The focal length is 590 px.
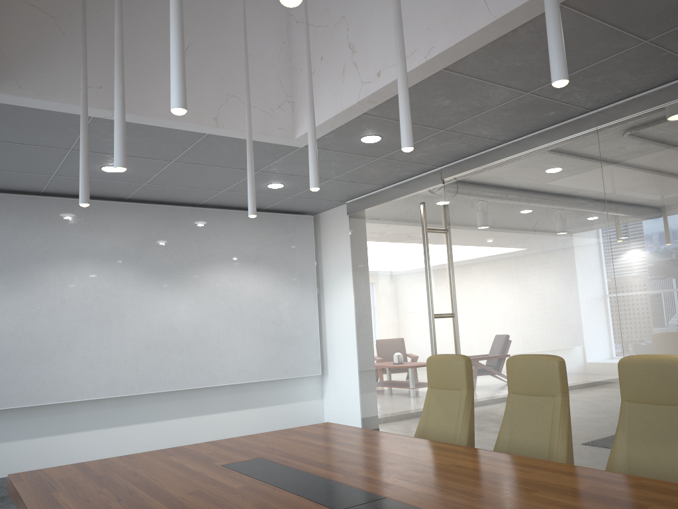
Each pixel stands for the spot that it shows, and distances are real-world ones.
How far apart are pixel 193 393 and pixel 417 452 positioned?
5235 millimetres

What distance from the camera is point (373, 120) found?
17.5 feet

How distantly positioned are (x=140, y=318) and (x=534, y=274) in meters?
4.86

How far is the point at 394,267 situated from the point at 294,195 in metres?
1.70

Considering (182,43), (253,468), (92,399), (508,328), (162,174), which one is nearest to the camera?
(182,43)

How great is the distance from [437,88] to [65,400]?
18.1 feet

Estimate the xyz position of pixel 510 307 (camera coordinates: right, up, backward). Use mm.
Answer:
(1810, -555, -6186)

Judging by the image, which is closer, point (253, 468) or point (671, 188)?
point (253, 468)

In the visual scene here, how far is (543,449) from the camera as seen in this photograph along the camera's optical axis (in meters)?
3.64

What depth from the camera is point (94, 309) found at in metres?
7.26

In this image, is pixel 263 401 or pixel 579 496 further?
pixel 263 401

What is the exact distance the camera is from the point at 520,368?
3.90m

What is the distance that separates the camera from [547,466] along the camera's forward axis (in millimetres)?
2963

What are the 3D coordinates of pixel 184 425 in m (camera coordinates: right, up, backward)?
(-2.08, -2.29, -7.90)

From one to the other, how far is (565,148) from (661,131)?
91cm

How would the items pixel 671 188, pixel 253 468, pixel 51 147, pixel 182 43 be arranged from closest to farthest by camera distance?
pixel 182 43 → pixel 253 468 → pixel 671 188 → pixel 51 147

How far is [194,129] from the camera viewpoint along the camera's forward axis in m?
5.26

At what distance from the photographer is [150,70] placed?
496cm

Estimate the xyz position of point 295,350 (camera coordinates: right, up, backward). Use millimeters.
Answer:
(-648, -1439, -8773)

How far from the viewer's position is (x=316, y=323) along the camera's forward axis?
905 centimetres

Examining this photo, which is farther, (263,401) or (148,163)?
(263,401)

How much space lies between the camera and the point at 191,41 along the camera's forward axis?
17.1 feet

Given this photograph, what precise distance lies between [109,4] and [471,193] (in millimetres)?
4103
